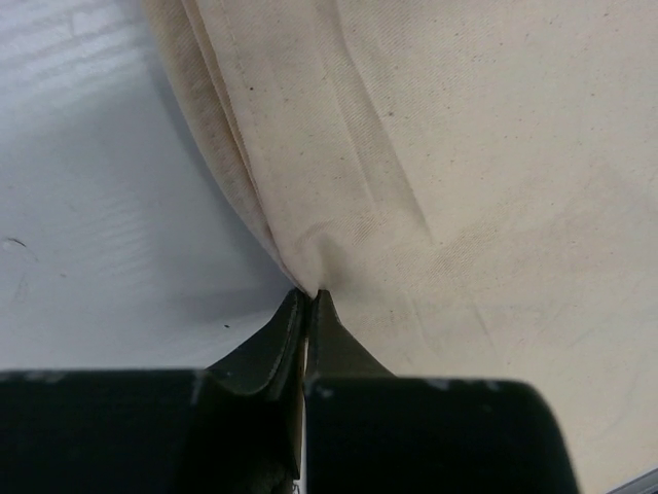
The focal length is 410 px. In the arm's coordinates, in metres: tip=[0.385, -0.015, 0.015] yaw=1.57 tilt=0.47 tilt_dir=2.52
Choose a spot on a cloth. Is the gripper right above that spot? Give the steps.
Cloth: pixel (442, 162)
Where the gripper would land: (312, 296)
Error right in the image ≈ 0.047 m
Error up in the image ≈ 0.047 m
Image right, in the arm's axes = (cos(yaw), sin(yaw)) = (cos(1.57), sin(1.57)) = (0.001, 1.000)
Image up, in the arm's axes = (-sin(yaw), cos(yaw)) = (-1.000, 0.001)
Move = error right · image right + error up · image up = 0.047 · (0.001, 1.000) + 0.047 · (-1.000, 0.001) = (-0.047, 0.047) m
Goal = tip + move = (0.385, -0.015) + (-0.047, 0.047) = (0.338, 0.032) m
Length of the move = √((-0.047)² + 0.047²) = 0.066 m
Lined up (within 0.02 m)? 0.066 ≥ 0.02, so no
